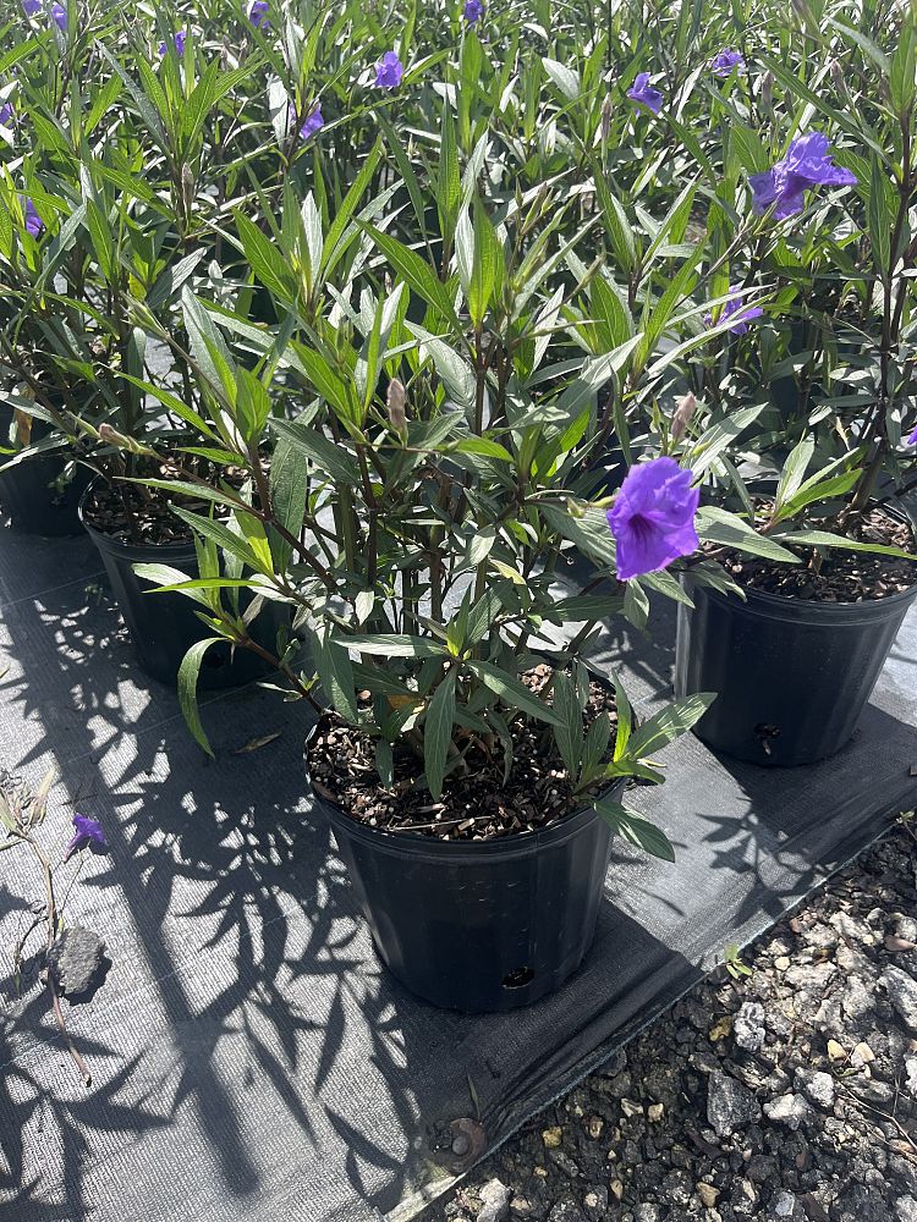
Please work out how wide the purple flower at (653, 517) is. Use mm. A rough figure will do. 55 mm
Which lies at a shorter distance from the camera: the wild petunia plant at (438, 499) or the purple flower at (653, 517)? the purple flower
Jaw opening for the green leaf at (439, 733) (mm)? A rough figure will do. 23 mm
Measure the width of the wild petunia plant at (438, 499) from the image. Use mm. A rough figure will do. 426 mm
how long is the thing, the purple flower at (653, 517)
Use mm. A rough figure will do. 78 mm
